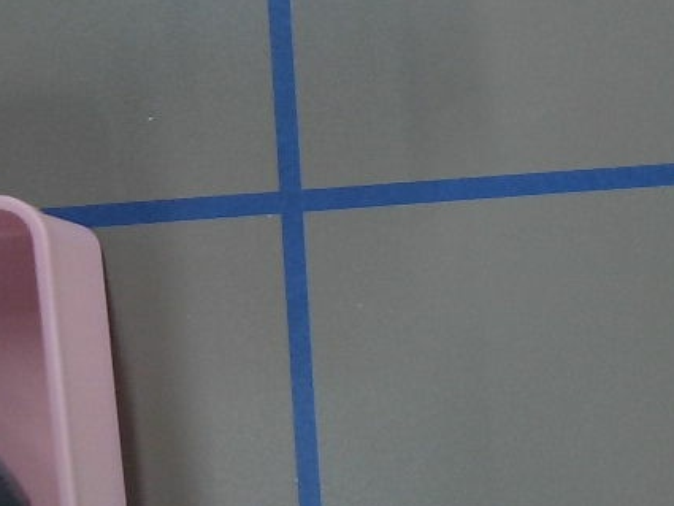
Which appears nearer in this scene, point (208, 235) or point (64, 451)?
point (64, 451)

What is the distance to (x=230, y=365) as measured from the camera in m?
0.331

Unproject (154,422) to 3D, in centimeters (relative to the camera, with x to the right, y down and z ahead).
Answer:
(-8.2, 7.6, 33.0)

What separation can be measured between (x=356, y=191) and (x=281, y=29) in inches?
3.15

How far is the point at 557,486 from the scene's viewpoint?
13.53 inches

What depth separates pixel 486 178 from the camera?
334 millimetres

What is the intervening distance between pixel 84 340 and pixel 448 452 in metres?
0.170

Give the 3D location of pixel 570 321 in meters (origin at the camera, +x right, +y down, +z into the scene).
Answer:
(0.106, 0.031, 0.340)

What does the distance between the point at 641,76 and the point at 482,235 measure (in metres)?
0.103

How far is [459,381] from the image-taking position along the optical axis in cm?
33.8

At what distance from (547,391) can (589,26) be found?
0.550 feet

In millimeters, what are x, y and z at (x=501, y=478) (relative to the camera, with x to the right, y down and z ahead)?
(75, 103, 342)

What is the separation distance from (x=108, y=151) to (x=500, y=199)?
0.178 meters

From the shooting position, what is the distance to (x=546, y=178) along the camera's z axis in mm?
336

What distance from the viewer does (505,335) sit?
339mm

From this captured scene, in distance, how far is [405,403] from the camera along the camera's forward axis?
0.337 metres

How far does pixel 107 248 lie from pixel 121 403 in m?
0.070

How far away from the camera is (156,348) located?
12.92 inches

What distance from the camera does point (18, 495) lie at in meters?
0.318

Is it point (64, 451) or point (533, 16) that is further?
point (533, 16)

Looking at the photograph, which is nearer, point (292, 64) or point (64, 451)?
point (64, 451)
